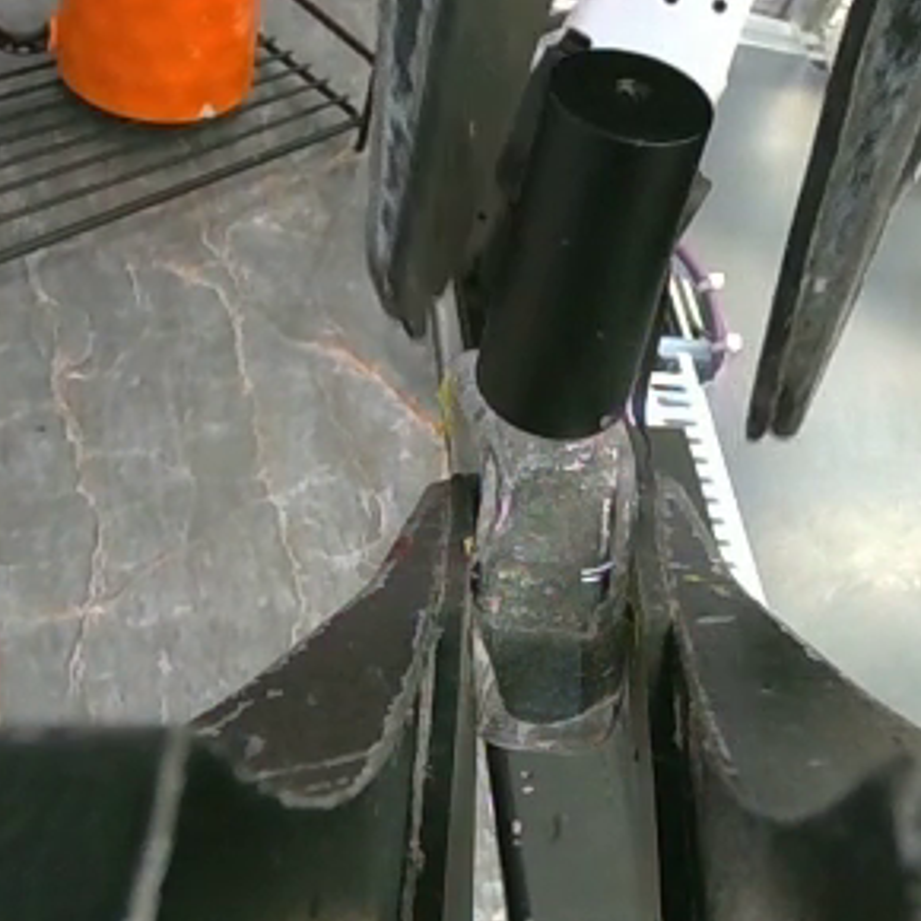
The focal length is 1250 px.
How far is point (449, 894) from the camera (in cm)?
11.6
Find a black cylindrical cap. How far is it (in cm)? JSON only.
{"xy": [627, 122], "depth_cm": 10.2}
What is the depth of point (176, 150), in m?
0.583
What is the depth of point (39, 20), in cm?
58.3
